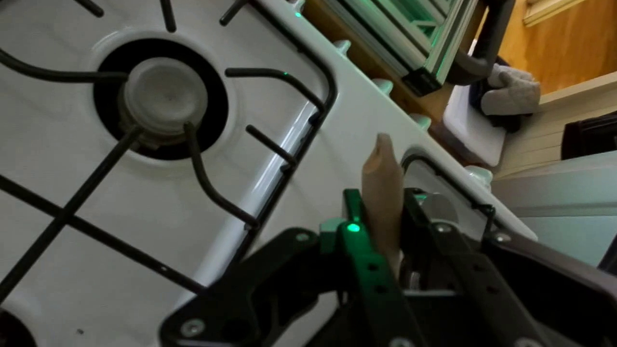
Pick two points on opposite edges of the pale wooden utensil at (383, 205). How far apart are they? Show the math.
Real span ≈ 1.6 cm
Endpoints: (365, 205), (402, 205)
Span in the image = 402 − 365 = 37 px
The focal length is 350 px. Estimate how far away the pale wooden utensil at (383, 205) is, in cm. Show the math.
Distance from the camera = focal length × real span ÷ span in the image = 350 × 1.6 ÷ 37 = 15.1 cm
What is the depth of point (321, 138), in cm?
32.6
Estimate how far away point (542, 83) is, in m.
2.228
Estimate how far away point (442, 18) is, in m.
0.453
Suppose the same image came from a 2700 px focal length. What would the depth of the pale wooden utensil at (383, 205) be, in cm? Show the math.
Distance from the camera = focal length × real span ÷ span in the image = 2700 × 1.6 ÷ 37 = 116.8 cm
